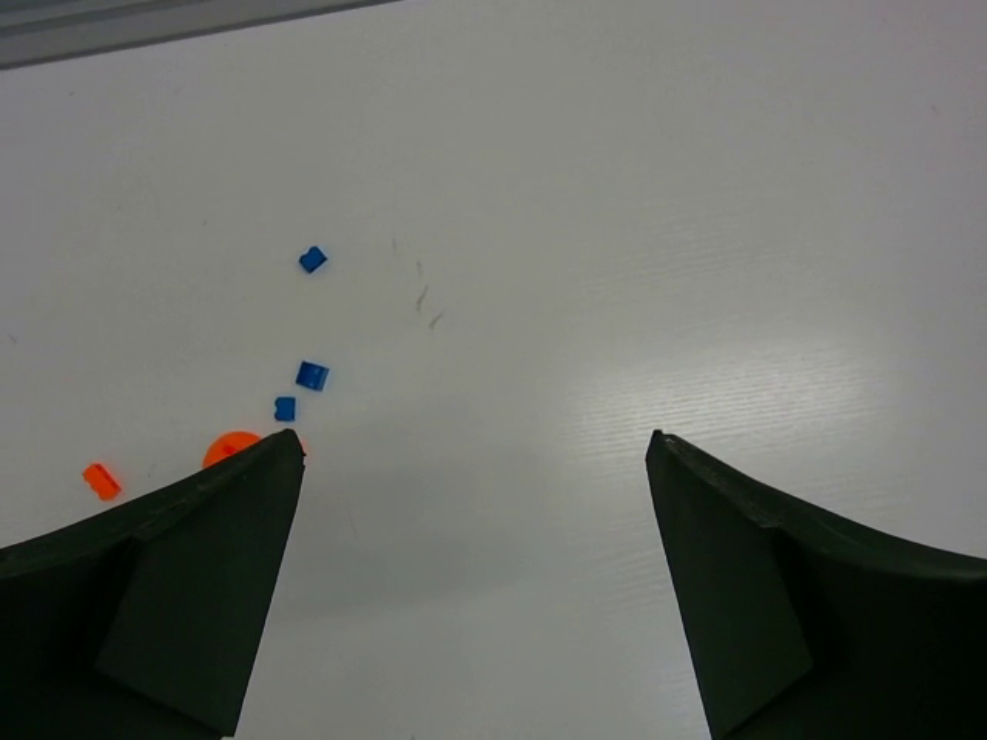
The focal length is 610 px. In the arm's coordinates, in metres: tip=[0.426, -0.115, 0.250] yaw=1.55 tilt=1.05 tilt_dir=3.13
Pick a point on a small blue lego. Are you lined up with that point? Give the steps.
Small blue lego: at (286, 401)
Going straight down, the gripper lands at: (497, 465)
Gap right in the picture ≈ -0.136 m
Gap up in the picture ≈ 0.042 m
Picture right, in the arm's axes = (cos(yaw), sin(yaw)) = (cos(1.55), sin(1.55)) = (0.021, 1.000)
Picture up, in the arm's axes = (-sin(yaw), cos(yaw)) = (-1.000, 0.021)
Move = gap right × picture right + gap up × picture up = -0.136 × (0.021, 1.000) + 0.042 × (-1.000, 0.021) = (-0.045, -0.135) m
New position = tip + move = (0.426, -0.115) + (-0.045, -0.135) = (0.381, -0.250) m
Distance to move = √((-0.045)² + (-0.135)²) = 0.142 m
Lined up (within 0.02 m)? 0.142 ≥ 0.02, so no
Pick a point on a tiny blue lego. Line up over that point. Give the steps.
Tiny blue lego: at (313, 376)
Going straight down, the gripper lands at: (497, 465)
Gap right in the picture ≈ -0.117 m
Gap up in the picture ≈ 0.058 m
Picture right, in the arm's axes = (cos(yaw), sin(yaw)) = (cos(1.55), sin(1.55)) = (0.021, 1.000)
Picture up, in the arm's axes = (-sin(yaw), cos(yaw)) = (-1.000, 0.021)
Move = gap right × picture right + gap up × picture up = -0.117 × (0.021, 1.000) + 0.058 × (-1.000, 0.021) = (-0.060, -0.116) m
New position = tip + move = (0.426, -0.115) + (-0.060, -0.116) = (0.366, -0.231) m
Distance to move = √((-0.060)² + (-0.116)²) = 0.131 m
Already lined up (within 0.02 m)? 0.131 ≥ 0.02, so no
